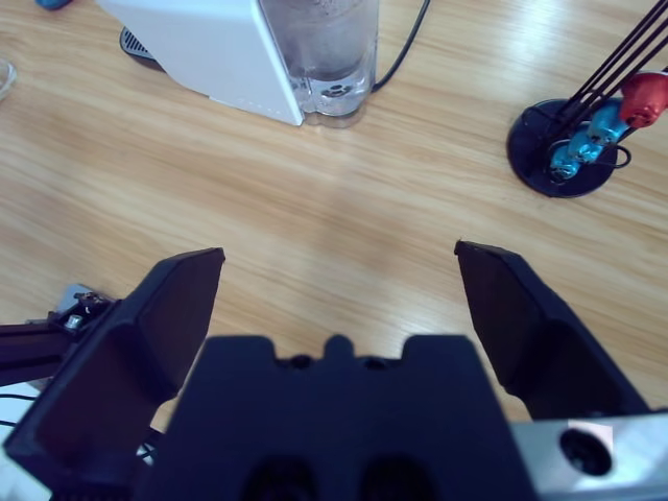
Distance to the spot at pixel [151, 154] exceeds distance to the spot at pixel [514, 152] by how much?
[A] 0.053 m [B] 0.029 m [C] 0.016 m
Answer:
A
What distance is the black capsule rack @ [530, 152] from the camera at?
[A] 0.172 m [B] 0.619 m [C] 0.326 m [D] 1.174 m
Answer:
C
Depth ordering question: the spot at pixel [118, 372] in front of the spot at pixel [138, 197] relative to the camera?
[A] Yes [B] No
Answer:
A
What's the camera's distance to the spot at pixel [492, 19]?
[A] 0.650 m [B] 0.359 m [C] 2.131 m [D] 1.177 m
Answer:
B
